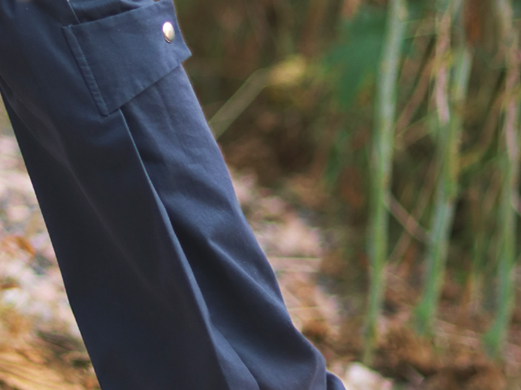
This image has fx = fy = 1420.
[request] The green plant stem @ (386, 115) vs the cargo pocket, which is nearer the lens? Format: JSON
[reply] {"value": "cargo pocket"}
